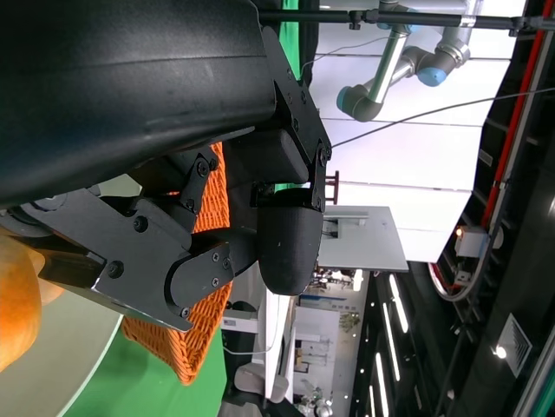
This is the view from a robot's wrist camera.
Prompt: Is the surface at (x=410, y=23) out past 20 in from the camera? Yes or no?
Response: Yes.

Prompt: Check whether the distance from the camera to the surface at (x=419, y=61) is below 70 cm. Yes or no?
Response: No.

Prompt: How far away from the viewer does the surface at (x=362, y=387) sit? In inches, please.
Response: 233.2 in.

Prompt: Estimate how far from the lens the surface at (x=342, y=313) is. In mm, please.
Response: 5562 mm.

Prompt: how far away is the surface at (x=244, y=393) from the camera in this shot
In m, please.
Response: 1.780 m.

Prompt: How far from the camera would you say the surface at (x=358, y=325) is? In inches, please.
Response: 219.6 in.

